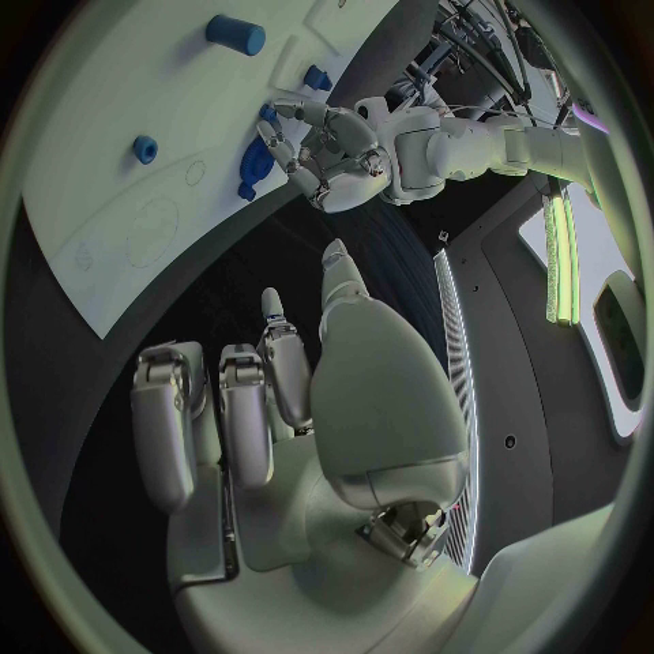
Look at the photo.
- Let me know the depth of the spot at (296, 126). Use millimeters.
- 237 millimeters
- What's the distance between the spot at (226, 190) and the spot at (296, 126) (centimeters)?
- 15.3 centimeters
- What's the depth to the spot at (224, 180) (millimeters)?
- 187 millimeters
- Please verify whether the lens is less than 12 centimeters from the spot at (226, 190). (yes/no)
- no
